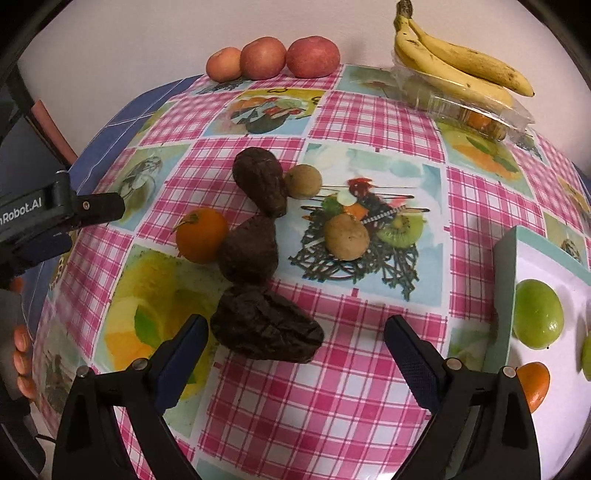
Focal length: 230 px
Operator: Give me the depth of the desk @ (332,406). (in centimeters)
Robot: roughly 10 centimeters
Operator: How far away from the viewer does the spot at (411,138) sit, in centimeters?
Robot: roughly 17 centimeters
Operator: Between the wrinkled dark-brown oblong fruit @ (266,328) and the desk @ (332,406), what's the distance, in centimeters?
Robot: roughly 6 centimeters
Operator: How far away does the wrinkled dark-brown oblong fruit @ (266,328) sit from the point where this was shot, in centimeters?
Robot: roughly 10 centimeters
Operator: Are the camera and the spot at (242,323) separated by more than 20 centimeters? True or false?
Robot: false
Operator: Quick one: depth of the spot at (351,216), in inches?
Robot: roughly 5 inches
